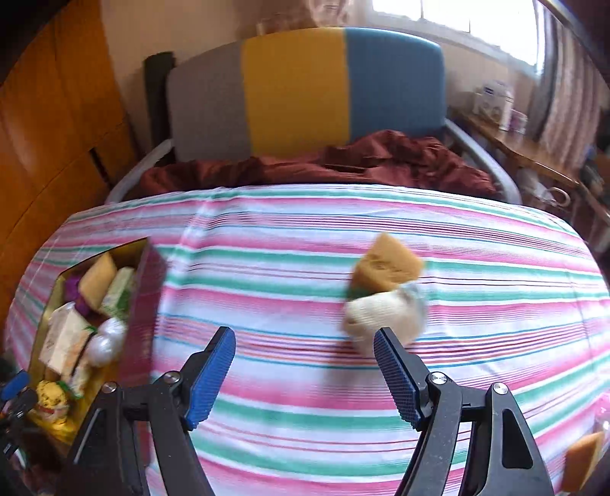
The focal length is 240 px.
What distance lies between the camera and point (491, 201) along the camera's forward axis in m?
0.337

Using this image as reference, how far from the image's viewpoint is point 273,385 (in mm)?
192

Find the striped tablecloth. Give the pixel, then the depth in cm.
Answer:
(305, 237), 30.4 cm

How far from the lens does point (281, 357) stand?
209mm

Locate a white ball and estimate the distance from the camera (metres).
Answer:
(381, 312), 0.182 metres

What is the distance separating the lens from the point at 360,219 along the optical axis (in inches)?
12.55

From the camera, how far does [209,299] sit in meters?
0.254

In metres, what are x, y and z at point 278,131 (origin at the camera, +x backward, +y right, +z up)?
(-0.761, -0.091, 0.501)

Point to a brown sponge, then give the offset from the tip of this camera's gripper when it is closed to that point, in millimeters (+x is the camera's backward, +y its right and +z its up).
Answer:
(385, 264), offset (-103, 83, 38)

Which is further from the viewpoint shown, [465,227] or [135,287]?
[465,227]

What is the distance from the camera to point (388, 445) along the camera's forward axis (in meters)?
0.147

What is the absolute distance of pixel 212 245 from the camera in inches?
12.16

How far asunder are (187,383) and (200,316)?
18.7 centimetres

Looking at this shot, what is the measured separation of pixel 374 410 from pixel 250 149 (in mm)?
914

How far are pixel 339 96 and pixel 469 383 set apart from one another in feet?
2.797

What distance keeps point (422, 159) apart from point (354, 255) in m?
0.387

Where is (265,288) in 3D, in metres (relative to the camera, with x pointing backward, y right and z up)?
(-0.260, -0.043, -0.024)

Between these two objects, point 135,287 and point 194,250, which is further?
point 194,250

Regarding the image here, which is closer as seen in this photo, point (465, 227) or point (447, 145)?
point (465, 227)

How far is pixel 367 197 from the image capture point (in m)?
0.350
